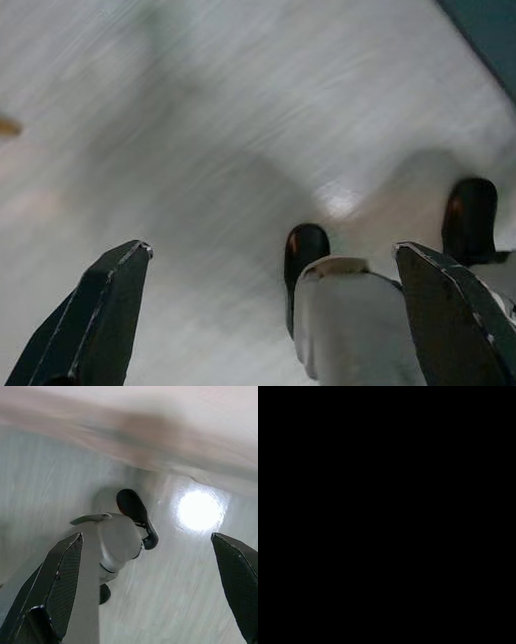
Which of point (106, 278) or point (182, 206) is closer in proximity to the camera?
point (106, 278)

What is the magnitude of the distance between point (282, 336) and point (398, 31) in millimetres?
486

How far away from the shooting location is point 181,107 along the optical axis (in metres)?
0.63

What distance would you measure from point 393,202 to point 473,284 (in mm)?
559

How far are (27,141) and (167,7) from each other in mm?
309

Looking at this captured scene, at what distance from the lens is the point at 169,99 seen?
63.0cm

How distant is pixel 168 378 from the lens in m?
0.68

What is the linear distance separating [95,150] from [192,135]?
15.9 centimetres

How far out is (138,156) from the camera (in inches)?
25.30

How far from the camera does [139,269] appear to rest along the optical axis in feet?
0.34

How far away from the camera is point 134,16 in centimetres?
62.5

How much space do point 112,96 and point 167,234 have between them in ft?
0.76

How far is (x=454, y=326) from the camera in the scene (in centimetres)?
8.3

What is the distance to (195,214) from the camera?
25.73 inches

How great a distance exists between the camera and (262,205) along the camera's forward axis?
637 millimetres

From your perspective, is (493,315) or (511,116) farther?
(511,116)

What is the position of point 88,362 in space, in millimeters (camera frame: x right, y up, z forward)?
(-29, -29, 69)

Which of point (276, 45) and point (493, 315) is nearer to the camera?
point (493, 315)

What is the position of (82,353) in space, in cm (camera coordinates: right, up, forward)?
(-2.9, -2.7, 6.8)

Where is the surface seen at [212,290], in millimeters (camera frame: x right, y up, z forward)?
(-73, -156, 659)

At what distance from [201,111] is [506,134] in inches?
17.33
